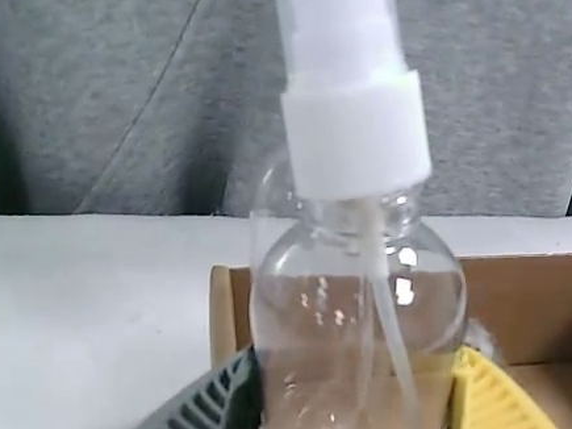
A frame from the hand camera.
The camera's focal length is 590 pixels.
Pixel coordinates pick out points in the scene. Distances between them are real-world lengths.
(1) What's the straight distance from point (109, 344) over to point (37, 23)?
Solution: 19.4 cm
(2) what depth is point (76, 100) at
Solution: 37.1 cm
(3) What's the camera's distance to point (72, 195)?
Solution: 40.7 cm
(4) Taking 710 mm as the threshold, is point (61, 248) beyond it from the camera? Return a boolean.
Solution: false
